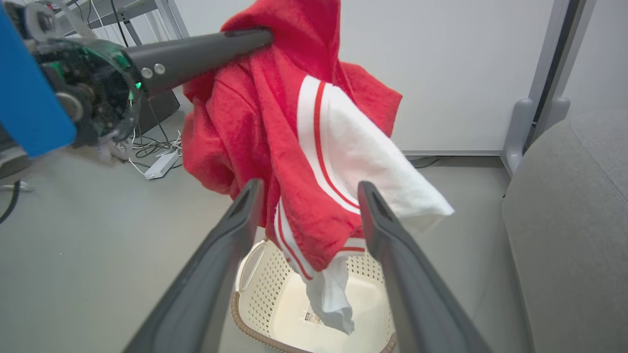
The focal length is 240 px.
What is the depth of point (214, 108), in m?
0.13
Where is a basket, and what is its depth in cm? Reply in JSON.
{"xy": [275, 317], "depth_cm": 53.4}
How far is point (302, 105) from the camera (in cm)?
13.2
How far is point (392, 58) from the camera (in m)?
0.63
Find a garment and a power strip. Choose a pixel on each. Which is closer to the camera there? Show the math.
Garment: at (291, 119), depth ~ 13.4 cm
Power strip: at (162, 165), depth ~ 117.7 cm
Comparison: 13.4 < 117.7
Closer to the camera: garment
